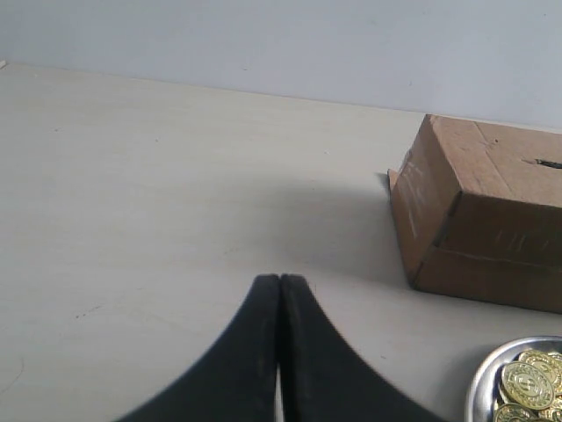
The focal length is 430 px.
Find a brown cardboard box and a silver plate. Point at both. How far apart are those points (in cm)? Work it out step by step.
Brown cardboard box: pixel (477, 189), depth ≈ 31.2 cm
Silver plate: pixel (483, 390), depth ≈ 28.8 cm
Offset in the image plane ≈ 13.3 cm
Depth offset = 31.2 - 28.8 = 2.4 cm
Total distance = √(offset in the image plane² + depth offset²) = √(13.3² + 2.4²) = 13.5 cm
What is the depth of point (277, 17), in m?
0.60
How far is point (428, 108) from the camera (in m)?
0.69
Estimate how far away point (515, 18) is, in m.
0.60
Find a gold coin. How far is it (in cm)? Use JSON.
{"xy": [528, 386], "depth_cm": 29.3}
